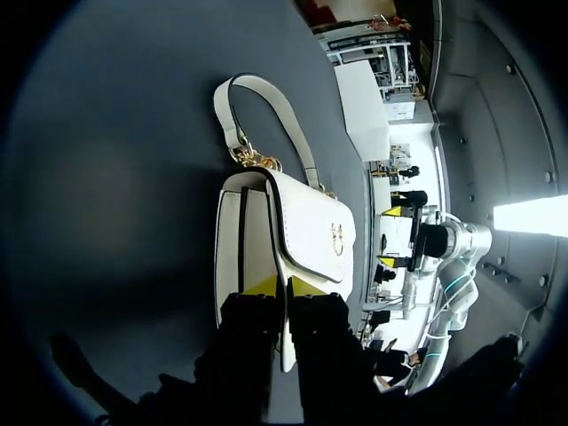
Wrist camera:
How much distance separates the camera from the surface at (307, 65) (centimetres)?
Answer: That's 32.2 cm.
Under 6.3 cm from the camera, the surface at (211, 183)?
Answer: no
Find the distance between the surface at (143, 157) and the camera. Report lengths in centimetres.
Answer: That's 8.4 cm.
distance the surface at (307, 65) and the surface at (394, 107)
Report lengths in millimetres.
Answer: Close to 4637 mm.
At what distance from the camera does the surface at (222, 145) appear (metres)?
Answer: 0.137 m.
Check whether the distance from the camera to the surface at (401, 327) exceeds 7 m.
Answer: no
